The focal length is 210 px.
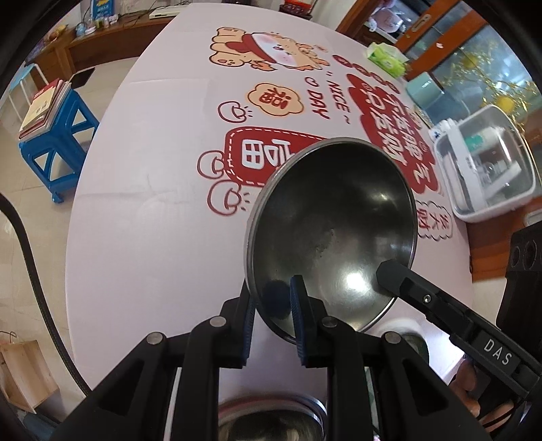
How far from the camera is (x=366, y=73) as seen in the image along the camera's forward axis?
1.404ft

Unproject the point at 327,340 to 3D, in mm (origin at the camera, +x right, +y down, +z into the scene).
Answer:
(21, 41, 68)

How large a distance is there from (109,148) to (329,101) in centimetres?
36.9

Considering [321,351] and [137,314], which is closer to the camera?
[321,351]

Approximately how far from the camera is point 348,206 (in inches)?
5.11

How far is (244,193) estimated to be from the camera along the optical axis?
0.766ft

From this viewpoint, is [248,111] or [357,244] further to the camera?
[248,111]

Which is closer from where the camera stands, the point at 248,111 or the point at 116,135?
the point at 116,135

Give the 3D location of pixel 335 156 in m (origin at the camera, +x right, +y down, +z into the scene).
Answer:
(0.038, -0.043, 0.112)

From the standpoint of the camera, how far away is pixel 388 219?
12.6cm

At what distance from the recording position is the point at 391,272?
4.56 inches

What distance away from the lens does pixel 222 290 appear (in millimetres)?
203

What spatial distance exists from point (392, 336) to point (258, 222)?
7.4cm

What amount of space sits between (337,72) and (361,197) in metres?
0.439

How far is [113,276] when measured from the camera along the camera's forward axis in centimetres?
17.0

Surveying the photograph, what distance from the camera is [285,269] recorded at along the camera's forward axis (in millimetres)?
126

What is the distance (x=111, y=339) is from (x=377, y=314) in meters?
0.255

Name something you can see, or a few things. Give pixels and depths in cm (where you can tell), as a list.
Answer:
- teal container (423, 91): 44.4 cm
- blue stool (57, 136)
- white lidded box (487, 162)
- green tissue pack (386, 56)
- steel bowl (335, 217): 13.1 cm
- printed pink tablecloth (152, 204): 20.0 cm
